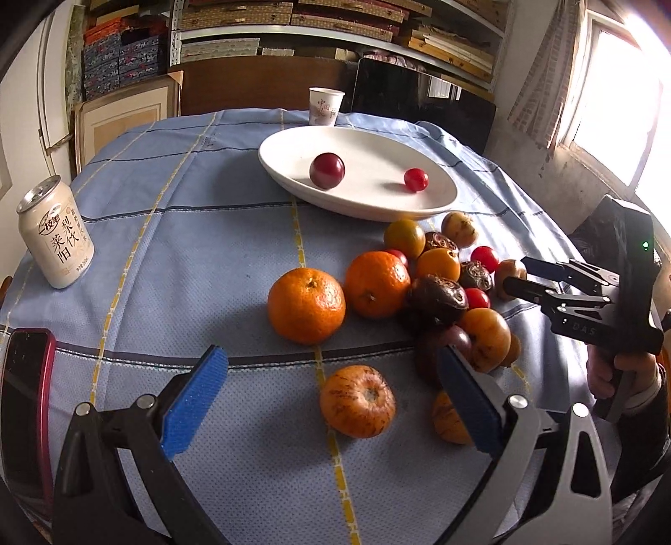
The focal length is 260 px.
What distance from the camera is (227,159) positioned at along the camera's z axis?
1.049ft

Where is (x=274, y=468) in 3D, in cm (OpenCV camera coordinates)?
(-3.0, 10.2, 10.7)

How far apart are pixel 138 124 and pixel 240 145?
1.050m

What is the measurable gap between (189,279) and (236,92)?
4.061ft

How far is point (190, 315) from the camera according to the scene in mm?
160

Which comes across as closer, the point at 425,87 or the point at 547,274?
the point at 547,274

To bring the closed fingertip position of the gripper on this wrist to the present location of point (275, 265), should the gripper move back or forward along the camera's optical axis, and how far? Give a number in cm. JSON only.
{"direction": "forward", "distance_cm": 7.4}

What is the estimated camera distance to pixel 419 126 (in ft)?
2.148

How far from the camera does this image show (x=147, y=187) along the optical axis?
0.830ft

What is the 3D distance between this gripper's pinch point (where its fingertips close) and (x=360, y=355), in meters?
0.042

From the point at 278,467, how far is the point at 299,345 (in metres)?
0.079

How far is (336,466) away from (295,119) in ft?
1.959

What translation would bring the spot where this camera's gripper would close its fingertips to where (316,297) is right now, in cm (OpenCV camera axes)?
(-0.8, -2.3, 1.3)

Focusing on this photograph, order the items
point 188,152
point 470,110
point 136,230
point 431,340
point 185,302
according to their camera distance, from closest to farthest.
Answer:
point 431,340
point 185,302
point 136,230
point 188,152
point 470,110

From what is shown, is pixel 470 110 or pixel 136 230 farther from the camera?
pixel 470 110

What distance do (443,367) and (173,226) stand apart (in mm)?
249

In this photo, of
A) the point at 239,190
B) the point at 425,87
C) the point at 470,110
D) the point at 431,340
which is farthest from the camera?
the point at 470,110

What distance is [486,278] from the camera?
208 mm

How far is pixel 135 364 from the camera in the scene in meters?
0.126

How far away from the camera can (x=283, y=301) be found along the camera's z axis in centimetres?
14.2

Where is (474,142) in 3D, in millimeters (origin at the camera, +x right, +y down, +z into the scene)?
(936, -878, 1332)

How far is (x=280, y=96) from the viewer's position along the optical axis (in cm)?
103.6

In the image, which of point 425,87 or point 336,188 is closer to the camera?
point 336,188

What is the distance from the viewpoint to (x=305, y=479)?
0.342 feet

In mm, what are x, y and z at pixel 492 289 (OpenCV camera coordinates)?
(167, 14, 230)

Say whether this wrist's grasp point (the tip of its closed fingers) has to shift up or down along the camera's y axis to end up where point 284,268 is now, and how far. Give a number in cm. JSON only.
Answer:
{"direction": "up", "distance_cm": 4.2}

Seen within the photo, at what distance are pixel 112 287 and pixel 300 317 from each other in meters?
0.168
